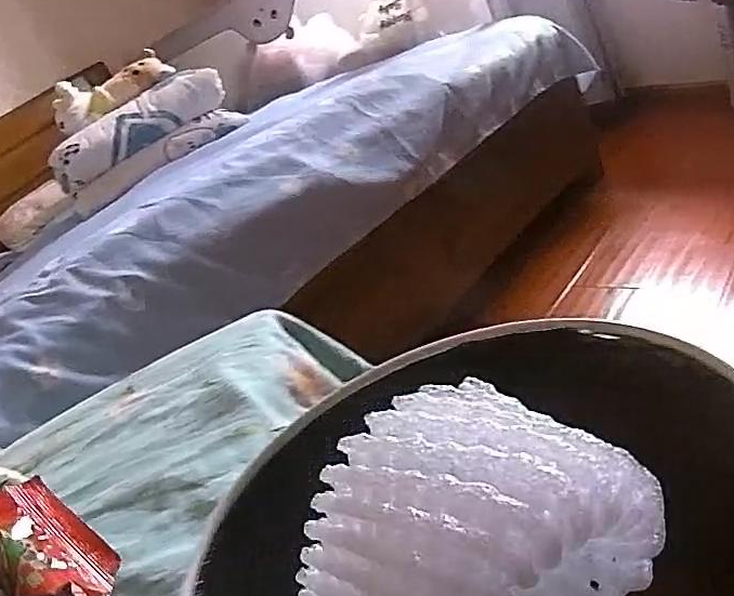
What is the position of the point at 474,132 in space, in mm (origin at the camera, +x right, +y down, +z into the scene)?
(211, -352, 1354)

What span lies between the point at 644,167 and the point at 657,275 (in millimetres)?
689

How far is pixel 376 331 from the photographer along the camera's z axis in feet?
3.844

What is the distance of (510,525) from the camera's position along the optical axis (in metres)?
0.097

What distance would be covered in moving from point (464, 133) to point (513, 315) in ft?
1.275

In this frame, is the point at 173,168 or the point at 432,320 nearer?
the point at 432,320

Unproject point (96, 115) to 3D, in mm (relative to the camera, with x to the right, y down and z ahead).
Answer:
(-841, -619, 1941)

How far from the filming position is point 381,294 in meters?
1.178

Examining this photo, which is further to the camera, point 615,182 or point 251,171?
point 615,182

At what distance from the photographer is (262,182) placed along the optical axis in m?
1.001

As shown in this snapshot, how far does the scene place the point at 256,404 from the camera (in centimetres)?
37.3

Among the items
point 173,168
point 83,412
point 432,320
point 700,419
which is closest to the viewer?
point 700,419

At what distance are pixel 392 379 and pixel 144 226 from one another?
717mm

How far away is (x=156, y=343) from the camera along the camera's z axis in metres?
0.829

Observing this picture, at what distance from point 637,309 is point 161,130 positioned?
1444 millimetres

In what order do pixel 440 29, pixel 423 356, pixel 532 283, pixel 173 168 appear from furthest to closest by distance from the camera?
pixel 440 29 > pixel 173 168 > pixel 532 283 > pixel 423 356

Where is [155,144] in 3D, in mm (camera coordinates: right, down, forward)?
(-635, -493, 1930)

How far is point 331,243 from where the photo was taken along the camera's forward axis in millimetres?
1058

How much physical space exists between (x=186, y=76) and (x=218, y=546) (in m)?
2.002

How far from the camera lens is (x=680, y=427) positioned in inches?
8.46

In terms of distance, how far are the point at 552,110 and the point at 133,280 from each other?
3.867 ft

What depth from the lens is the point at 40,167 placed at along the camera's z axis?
2.697 m

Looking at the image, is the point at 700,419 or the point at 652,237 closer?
the point at 700,419
